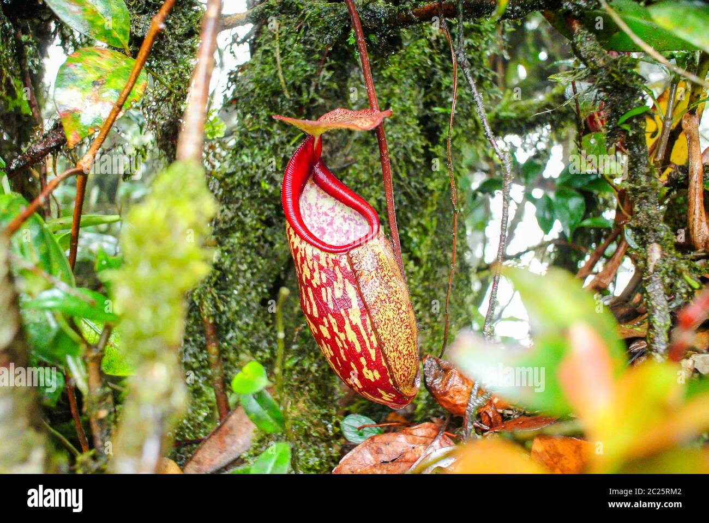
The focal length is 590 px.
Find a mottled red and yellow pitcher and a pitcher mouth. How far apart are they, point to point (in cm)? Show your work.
Mottled red and yellow pitcher: at (349, 283), depth: about 34.9 cm
Pitcher mouth: at (330, 187), depth: about 39.9 cm
Offset across the image: about 6.4 cm
Depth offset = 39.9 - 34.9 = 5.0 cm
Straight-line distance = sqrt(offset across the image^2 + depth offset^2) = sqrt(6.4^2 + 5.0^2) = 8.1 cm
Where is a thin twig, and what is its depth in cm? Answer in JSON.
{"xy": [453, 180], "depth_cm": 38.6}
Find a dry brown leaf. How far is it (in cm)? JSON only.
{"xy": [392, 451], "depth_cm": 34.8}
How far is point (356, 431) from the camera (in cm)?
39.2
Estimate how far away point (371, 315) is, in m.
0.343
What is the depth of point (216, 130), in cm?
45.5
